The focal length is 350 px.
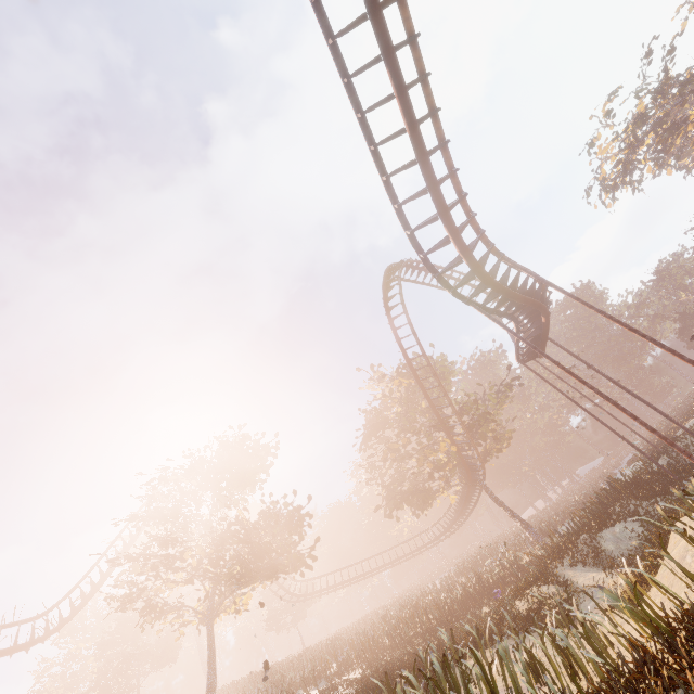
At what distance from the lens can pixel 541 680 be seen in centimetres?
762

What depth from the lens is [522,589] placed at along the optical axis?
14008 mm

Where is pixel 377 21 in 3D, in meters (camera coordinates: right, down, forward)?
(0.76, -8.00, 8.52)

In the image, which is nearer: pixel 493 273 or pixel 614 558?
pixel 493 273

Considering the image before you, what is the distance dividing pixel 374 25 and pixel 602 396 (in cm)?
1230

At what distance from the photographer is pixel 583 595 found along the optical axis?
40.2 ft

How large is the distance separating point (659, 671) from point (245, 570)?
60.8 ft

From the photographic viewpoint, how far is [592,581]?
12.9 m

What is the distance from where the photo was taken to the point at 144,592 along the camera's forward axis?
1823 cm

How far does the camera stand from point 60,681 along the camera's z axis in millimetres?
42938

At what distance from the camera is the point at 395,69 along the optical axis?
9.09 metres

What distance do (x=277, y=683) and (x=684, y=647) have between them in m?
32.1

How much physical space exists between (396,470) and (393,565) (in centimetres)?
1855

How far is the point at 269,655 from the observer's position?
215ft

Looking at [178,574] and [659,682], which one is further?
[178,574]

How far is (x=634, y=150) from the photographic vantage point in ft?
122

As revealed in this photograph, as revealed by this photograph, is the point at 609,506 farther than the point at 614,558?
Yes

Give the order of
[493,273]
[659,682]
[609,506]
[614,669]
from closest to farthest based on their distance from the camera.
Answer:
[659,682] → [614,669] → [493,273] → [609,506]

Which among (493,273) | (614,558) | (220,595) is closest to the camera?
(493,273)

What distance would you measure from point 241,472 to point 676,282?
278 ft

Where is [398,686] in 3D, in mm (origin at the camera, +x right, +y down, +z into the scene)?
(916, 6047, 6172)

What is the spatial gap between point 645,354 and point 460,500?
60159 mm

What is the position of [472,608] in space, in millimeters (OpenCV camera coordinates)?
(6920, 14469, 19172)
